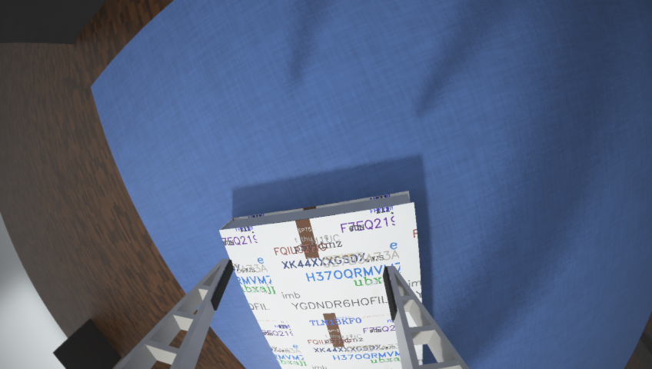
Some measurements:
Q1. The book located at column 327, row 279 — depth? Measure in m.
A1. That's 0.206 metres.

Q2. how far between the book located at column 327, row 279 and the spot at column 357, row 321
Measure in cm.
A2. Approximately 5.3 centimetres.

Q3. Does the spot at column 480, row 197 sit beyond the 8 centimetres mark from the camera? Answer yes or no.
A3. yes

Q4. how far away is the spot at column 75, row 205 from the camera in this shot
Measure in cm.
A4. It's 114.2 centimetres away.

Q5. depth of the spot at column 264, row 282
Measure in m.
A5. I'd say 0.217 metres.

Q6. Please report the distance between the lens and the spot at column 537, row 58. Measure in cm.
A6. Somewhere near 15.4 centimetres.

